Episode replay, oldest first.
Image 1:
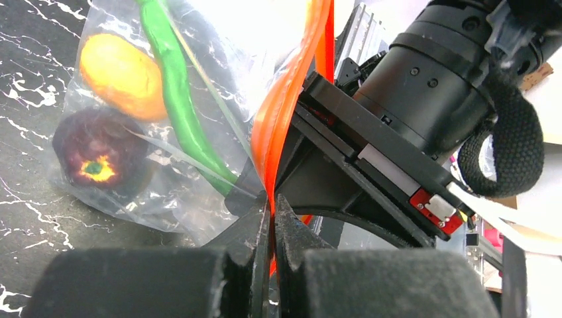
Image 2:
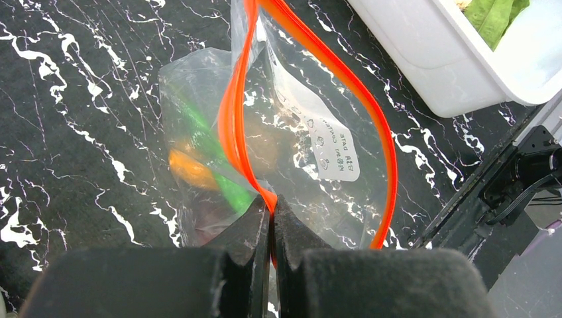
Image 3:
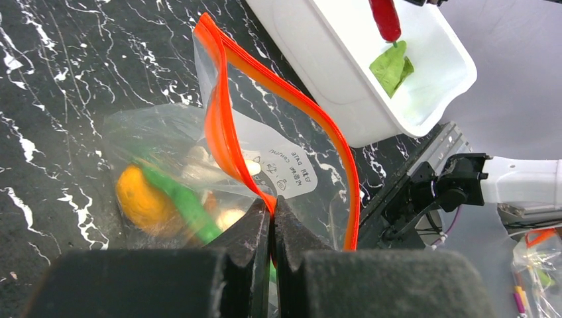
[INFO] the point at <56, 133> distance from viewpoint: 33cm
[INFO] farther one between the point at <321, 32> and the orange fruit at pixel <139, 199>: the point at <321, 32>
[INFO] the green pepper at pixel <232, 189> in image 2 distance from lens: 34cm
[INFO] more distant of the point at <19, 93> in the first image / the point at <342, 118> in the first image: the point at <19, 93> in the first image
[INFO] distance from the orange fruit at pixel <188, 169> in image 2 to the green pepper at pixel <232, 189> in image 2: 6cm
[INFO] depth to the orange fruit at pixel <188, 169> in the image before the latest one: 36cm
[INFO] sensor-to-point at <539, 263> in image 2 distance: 46cm
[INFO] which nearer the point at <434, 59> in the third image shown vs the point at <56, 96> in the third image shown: the point at <56, 96> in the third image shown
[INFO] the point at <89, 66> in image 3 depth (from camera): 37cm
